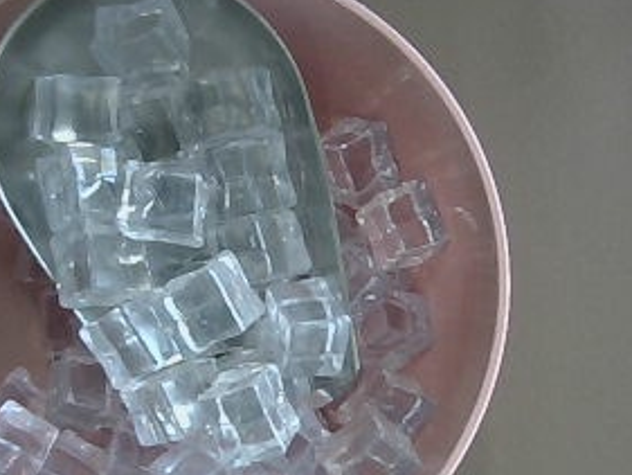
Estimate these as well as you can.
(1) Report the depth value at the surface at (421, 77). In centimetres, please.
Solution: 31.1 centimetres.
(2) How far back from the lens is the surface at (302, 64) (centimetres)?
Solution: 34.9 centimetres.
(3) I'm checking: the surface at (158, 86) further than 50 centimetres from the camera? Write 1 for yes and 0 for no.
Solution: 0
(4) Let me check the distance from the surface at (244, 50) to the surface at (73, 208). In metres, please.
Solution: 0.070 metres.
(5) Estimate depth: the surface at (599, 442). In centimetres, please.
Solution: 39.1 centimetres.
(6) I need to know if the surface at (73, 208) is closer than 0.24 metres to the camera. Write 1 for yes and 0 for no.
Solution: 0
